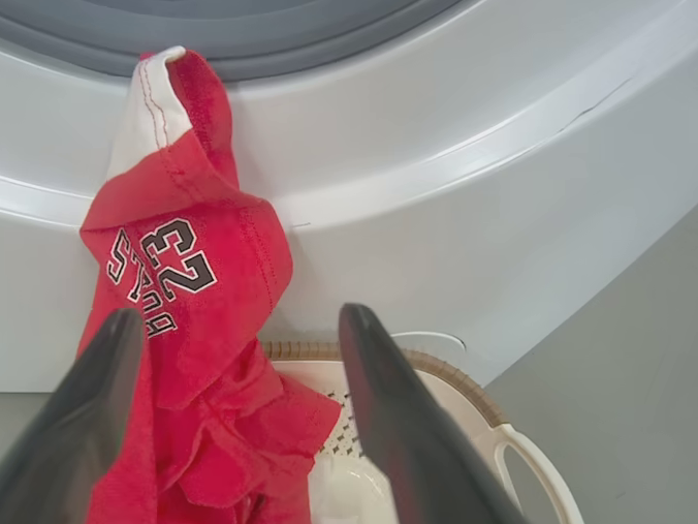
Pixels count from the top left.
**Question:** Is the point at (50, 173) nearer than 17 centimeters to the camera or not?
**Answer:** No

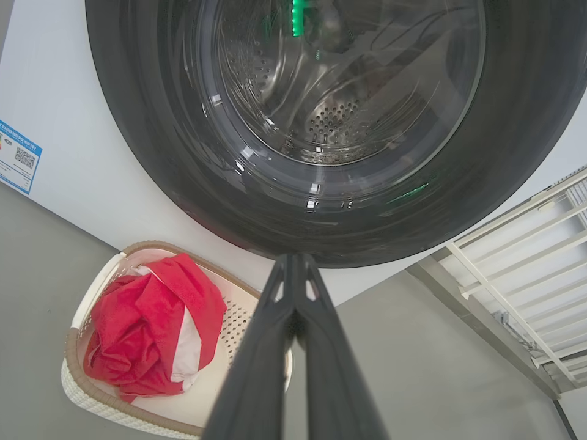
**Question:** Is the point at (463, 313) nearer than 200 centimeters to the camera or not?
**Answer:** Yes

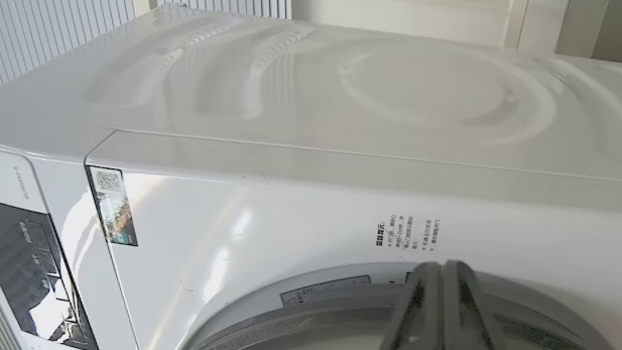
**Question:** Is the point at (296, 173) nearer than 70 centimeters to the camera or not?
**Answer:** Yes

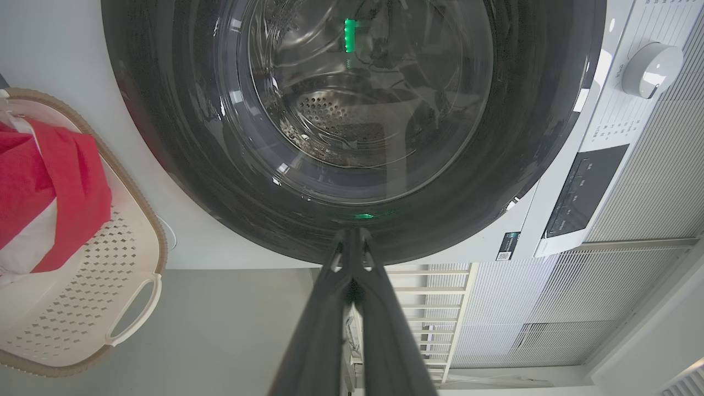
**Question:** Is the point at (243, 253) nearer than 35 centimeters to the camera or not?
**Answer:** No

